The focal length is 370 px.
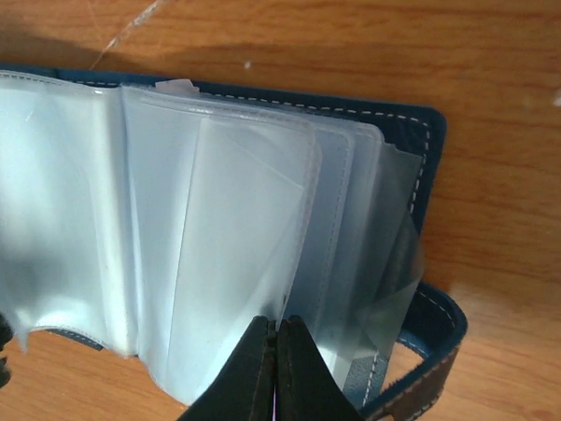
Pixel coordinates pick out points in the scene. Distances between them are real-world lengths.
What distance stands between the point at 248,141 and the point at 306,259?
0.103 ft

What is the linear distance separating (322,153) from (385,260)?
0.101 feet

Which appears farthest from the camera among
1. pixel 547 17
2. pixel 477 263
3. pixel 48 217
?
pixel 48 217

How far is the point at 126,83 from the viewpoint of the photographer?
0.323 feet

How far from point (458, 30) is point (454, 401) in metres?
0.098

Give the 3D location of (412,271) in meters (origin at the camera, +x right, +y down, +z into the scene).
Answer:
(0.032, 0.015, 0.090)

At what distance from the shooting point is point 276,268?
3.58 inches

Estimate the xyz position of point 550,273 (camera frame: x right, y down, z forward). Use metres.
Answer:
(0.063, 0.015, 0.085)

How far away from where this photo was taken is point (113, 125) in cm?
9.8

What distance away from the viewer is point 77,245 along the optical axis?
0.118 metres

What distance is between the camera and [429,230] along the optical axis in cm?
9.0

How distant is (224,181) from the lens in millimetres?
89

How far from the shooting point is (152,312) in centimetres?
11.7

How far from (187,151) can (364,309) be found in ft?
0.197

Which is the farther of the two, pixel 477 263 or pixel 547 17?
pixel 477 263

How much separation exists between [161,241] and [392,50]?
77 millimetres

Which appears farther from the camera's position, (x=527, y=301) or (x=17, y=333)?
(x=17, y=333)

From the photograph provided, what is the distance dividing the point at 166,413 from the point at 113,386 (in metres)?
0.027

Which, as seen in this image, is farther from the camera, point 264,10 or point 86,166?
point 86,166

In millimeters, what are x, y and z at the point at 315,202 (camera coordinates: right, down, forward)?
(8, -2, 85)

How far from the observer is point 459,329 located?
0.080m

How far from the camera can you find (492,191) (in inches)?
3.25

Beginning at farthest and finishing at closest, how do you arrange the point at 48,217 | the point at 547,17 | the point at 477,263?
1. the point at 48,217
2. the point at 477,263
3. the point at 547,17
